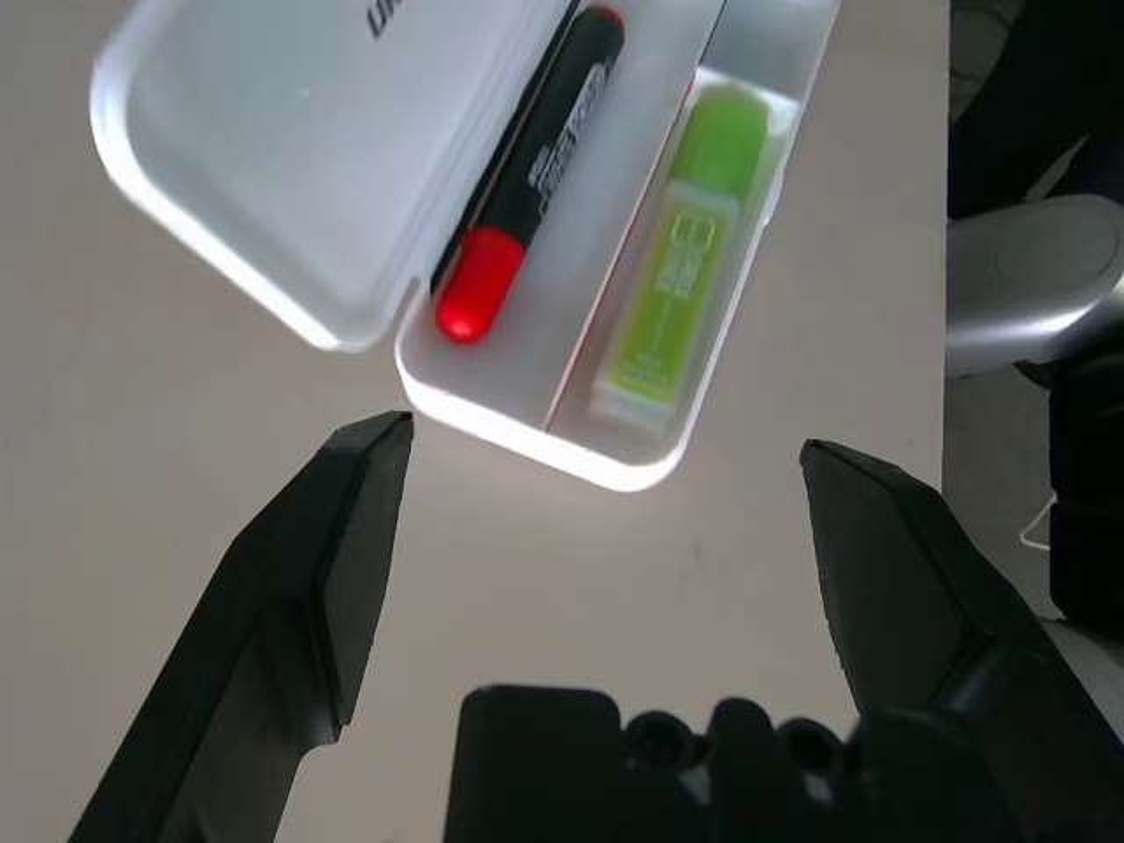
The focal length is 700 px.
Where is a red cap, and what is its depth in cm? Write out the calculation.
Position in the image: (494, 255)
Edges: (456, 341), (501, 231)
Size in the image = sqrt((501 - 456)**2 + (341 - 231)**2) = 119 px
Real size ~ 3.5 cm
Depth = focal length * real size / size in the image = 700 * 3.5 / 119 = 20.6 cm
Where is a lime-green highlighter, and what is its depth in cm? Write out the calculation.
Position in the image: (638, 387)
Edges: (650, 245), (720, 269)
Size in the image = sqrt((720 - 650)**2 + (269 - 245)**2) = 74 px
Real size ~ 2.2 cm
Depth = focal length * real size / size in the image = 700 * 2.2 / 74 = 20.8 cm
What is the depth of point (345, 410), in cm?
20.1
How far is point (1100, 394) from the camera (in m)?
0.349
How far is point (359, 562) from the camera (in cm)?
9.1
